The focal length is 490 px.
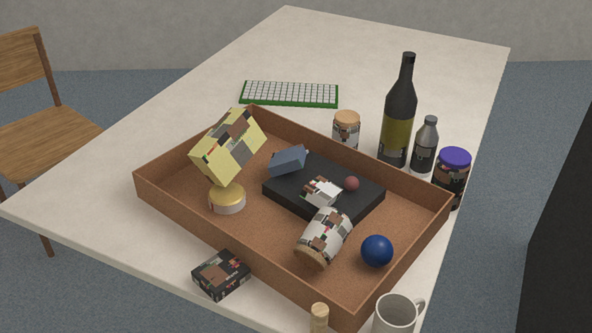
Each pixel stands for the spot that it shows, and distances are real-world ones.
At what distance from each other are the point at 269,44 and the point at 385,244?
43.39 inches

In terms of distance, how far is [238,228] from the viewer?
108.1 cm

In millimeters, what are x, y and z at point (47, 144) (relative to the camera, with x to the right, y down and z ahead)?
(-1062, -95, 2107)

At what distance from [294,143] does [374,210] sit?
31.3cm

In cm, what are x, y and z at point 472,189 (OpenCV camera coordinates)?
(94.0, 12.2, 263.5)

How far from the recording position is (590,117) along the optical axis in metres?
1.776

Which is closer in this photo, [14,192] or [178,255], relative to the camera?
[178,255]

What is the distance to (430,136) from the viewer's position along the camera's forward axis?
3.815 ft

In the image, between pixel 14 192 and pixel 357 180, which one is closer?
pixel 357 180

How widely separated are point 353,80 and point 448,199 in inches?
27.23

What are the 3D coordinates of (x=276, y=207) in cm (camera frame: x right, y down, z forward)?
(-4.5, 9.4, 113.7)

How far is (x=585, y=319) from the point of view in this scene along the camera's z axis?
3.664ft

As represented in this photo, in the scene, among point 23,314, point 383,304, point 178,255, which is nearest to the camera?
point 383,304

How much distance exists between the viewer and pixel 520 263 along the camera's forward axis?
2232mm

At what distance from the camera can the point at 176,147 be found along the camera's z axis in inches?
46.91

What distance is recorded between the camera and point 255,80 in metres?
1.590

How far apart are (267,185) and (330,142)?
0.679 feet

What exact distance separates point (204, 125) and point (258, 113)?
6.48 inches

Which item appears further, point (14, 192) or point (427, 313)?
point (14, 192)

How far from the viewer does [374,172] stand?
119.1cm

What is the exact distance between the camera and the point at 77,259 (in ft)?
7.232

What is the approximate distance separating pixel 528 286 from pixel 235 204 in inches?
55.86

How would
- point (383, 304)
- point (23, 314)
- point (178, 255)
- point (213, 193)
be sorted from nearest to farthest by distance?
1. point (383, 304)
2. point (178, 255)
3. point (213, 193)
4. point (23, 314)
